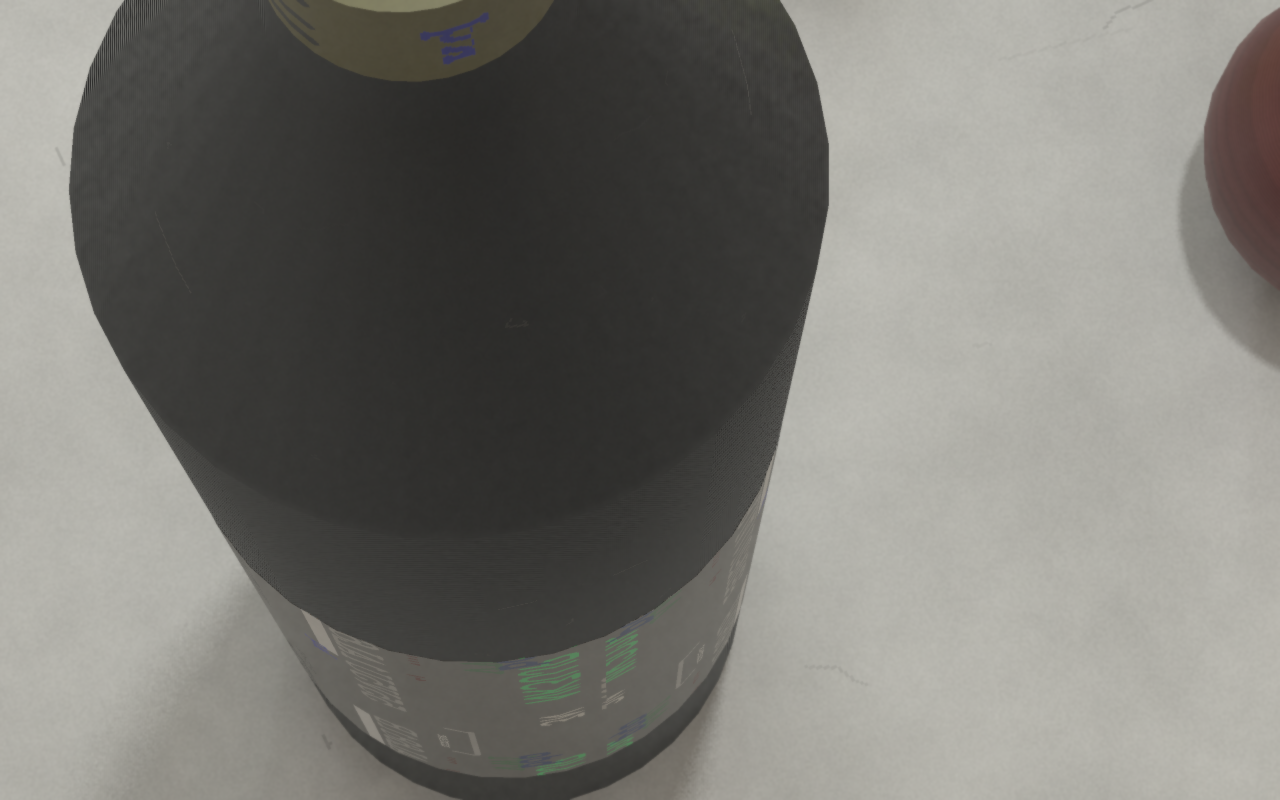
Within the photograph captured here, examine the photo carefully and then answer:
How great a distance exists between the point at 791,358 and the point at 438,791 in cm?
21.7

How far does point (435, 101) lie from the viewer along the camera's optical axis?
0.261 meters

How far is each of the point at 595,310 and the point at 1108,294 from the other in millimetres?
290

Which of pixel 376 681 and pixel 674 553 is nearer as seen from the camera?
pixel 674 553

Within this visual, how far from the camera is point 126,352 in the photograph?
1.024 feet

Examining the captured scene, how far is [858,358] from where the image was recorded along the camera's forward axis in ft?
1.830

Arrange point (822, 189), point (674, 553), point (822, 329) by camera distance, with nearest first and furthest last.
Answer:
point (822, 189)
point (674, 553)
point (822, 329)

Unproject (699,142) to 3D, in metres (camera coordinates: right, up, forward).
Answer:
(0.006, 0.027, 0.292)

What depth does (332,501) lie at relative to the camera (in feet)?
1.007

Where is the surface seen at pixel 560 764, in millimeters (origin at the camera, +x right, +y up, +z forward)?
(-14, -64, 486)

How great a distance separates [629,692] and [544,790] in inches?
3.14

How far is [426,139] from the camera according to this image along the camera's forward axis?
10.50 inches

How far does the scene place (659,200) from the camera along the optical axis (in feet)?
0.946

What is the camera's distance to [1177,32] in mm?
578

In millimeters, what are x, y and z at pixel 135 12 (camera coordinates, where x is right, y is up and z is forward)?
(-57, 44, 314)

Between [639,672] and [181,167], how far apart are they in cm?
16.1

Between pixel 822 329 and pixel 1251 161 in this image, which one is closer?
pixel 1251 161

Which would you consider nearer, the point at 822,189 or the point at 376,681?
the point at 822,189

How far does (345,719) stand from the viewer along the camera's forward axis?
50.7 centimetres

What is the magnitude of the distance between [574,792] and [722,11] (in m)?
0.253

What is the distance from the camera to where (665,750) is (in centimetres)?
53.6

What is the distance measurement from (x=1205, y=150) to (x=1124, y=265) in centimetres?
3.5

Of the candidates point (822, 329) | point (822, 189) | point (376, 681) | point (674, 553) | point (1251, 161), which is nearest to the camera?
point (822, 189)
